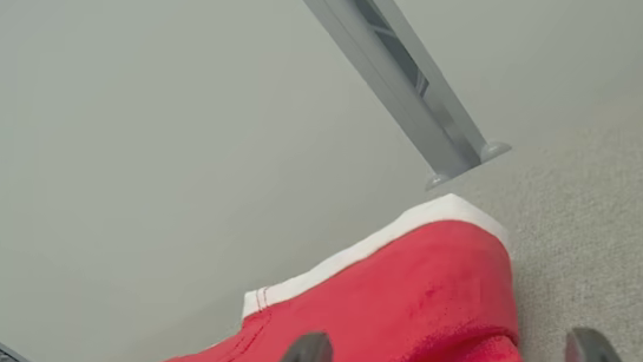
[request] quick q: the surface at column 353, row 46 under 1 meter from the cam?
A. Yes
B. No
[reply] A.
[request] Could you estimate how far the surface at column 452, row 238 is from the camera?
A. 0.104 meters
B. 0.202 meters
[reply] B.
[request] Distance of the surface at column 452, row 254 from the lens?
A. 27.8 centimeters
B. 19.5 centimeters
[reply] B.
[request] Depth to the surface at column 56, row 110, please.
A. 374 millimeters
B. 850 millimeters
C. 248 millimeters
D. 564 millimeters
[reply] B.
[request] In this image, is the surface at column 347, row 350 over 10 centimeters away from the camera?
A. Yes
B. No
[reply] A.
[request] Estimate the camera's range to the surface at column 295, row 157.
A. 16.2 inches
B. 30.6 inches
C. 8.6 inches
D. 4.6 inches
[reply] B.
